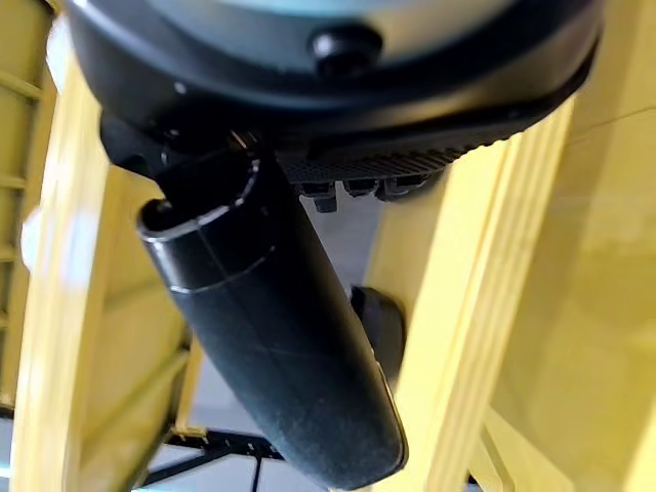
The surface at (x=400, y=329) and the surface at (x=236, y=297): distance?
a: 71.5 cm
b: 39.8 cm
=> b
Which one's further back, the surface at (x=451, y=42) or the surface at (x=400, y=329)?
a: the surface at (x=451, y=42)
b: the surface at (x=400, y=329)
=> b
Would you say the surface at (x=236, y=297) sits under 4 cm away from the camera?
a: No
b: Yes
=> a
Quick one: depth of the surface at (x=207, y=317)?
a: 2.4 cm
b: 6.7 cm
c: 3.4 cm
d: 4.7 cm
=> b
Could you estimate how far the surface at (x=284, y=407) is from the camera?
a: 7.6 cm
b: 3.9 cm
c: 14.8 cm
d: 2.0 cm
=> a
